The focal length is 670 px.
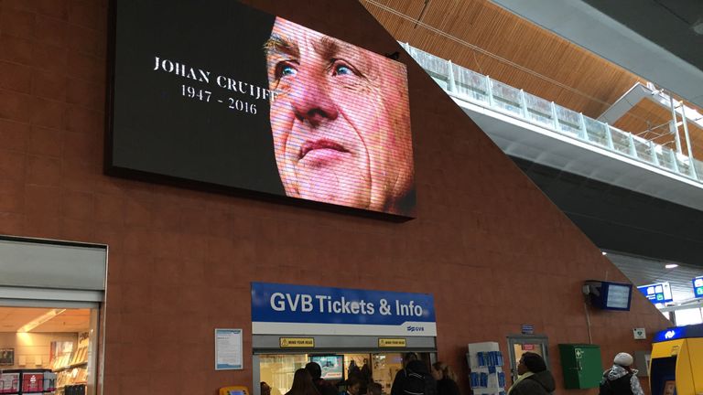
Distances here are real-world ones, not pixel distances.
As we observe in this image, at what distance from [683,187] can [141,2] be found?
50.6 feet

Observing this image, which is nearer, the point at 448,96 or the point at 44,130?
the point at 44,130

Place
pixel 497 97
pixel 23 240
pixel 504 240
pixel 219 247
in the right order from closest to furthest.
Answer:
1. pixel 23 240
2. pixel 219 247
3. pixel 504 240
4. pixel 497 97

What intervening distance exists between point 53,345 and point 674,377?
17.0 ft

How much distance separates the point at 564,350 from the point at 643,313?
7.70 feet

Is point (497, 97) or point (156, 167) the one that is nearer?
point (156, 167)

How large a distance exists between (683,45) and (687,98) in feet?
5.94

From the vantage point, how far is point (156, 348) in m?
5.53

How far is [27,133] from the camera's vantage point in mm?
5309

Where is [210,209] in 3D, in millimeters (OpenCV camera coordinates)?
(-1316, 115, 6223)

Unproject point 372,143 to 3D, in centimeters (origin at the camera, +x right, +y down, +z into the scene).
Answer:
(24, -62, 763)

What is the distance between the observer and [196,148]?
19.9 ft

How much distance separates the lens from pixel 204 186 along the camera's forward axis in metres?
6.15

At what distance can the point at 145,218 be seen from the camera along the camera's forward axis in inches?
227

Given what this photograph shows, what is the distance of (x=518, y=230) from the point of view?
9.31m

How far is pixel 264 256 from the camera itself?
6.53 m

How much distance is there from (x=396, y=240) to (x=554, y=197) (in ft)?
27.8

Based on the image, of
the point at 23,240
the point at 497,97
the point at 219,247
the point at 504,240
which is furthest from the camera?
the point at 497,97

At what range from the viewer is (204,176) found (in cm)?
605

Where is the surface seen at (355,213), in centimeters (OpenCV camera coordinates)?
(5, 18, 735)

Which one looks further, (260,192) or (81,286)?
(260,192)

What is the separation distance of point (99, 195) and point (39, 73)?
43.5 inches

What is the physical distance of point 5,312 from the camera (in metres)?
5.27
